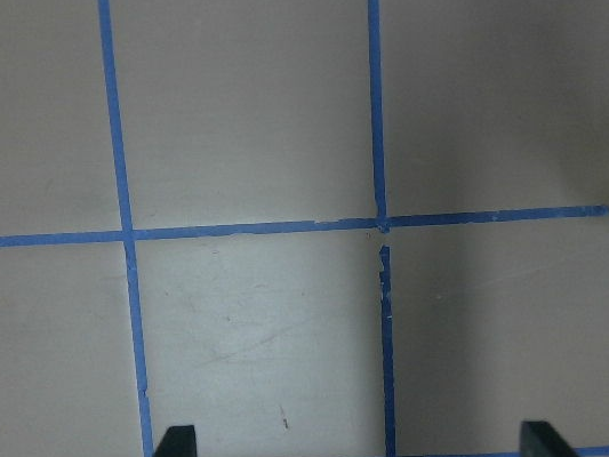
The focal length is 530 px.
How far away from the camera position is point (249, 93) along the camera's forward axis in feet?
1.585

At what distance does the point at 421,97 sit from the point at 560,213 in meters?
0.167

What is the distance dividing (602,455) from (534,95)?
1.167ft

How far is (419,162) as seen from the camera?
19.10 inches

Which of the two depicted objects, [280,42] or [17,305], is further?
[17,305]

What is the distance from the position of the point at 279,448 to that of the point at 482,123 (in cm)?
36.6

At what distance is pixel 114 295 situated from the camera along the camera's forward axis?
507mm

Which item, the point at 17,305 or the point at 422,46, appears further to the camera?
the point at 17,305

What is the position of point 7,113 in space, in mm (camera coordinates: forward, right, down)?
(491, -271, -105)

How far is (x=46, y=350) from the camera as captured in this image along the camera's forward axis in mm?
515

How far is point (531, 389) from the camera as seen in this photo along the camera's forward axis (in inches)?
19.85

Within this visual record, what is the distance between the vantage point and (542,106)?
476 millimetres

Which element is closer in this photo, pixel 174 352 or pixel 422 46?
pixel 422 46

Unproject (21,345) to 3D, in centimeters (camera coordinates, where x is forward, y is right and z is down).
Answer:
(51.5, -27.5, 11.4)

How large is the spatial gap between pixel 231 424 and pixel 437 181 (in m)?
0.307

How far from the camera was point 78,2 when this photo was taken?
47.9cm

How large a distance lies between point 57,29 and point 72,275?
0.736 ft

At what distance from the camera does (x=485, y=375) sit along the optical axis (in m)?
0.504

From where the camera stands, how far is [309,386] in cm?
51.1

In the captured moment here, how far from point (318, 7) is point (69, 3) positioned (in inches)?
8.71

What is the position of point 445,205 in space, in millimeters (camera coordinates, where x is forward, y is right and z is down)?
(488, 130, -22)
